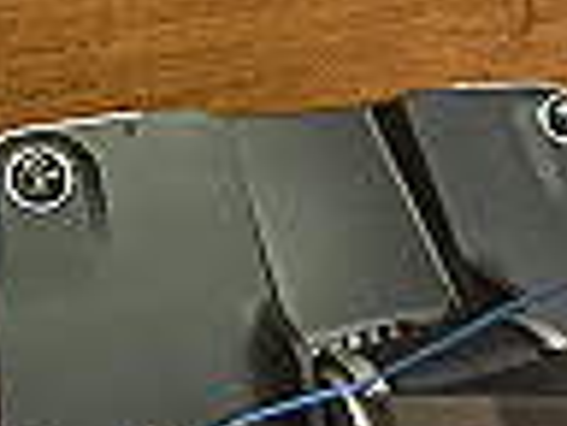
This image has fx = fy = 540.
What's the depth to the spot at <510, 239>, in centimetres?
roughly 54.8 centimetres
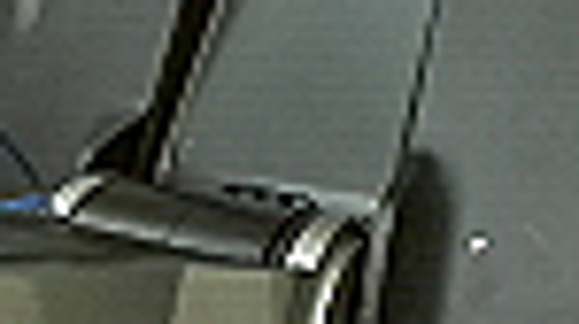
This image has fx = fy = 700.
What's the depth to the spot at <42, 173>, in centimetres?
roughly 53.3 centimetres
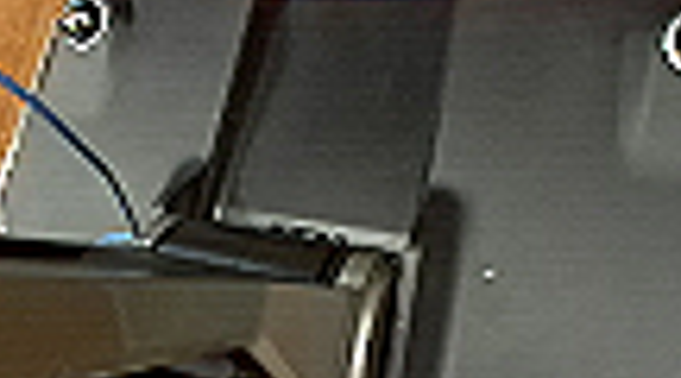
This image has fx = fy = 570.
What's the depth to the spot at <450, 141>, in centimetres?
roughly 41.9 centimetres
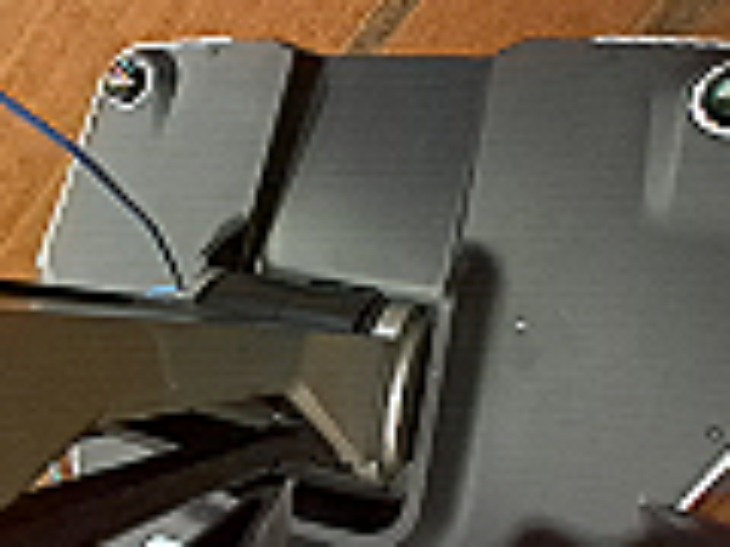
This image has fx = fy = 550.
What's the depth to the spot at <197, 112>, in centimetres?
roughly 53.7 centimetres
